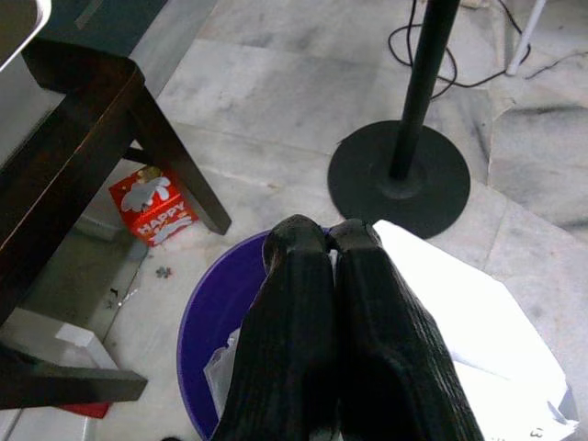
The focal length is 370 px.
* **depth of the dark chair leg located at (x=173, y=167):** 55 centimetres.
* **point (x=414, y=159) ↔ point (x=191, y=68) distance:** 62 centimetres.
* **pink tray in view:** NO.
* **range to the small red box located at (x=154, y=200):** 70 centimetres.
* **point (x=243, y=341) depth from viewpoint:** 6 centimetres.
